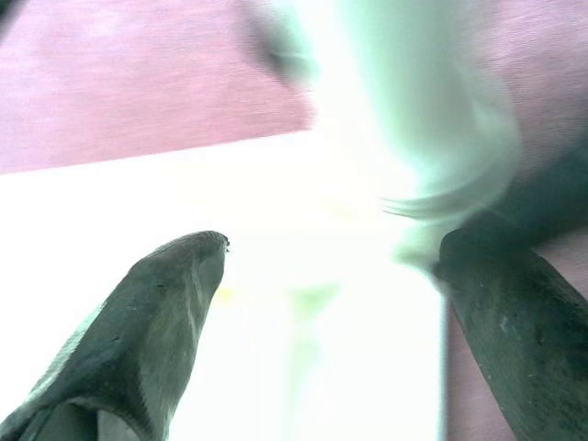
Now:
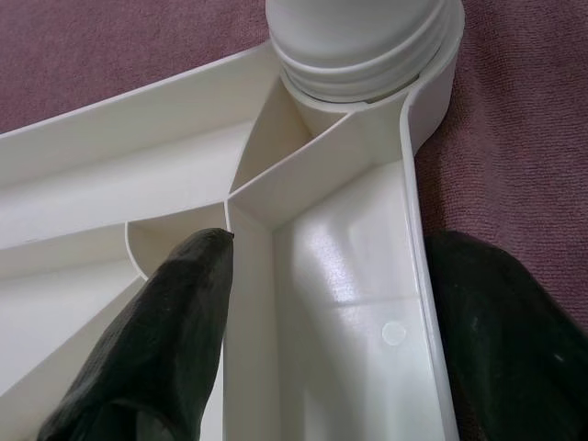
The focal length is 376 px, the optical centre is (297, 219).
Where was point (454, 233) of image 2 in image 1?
on the gripper
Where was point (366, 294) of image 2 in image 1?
out of view
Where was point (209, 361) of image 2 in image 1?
on the gripper
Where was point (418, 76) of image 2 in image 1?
moved
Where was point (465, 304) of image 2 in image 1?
on the gripper
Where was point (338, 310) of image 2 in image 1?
out of view
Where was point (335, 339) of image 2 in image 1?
out of view
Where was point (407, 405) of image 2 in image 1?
out of view
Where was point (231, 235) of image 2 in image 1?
on the gripper
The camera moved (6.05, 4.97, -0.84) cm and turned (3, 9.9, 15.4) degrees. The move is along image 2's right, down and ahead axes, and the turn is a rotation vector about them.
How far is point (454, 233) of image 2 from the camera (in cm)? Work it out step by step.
Same point in image 1: it moves with the camera, so can't triangulate
Depth ≈ 8.9 cm
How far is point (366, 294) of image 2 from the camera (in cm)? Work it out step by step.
Same point in image 1: out of view, so can't triangulate
Depth ≈ 12.3 cm
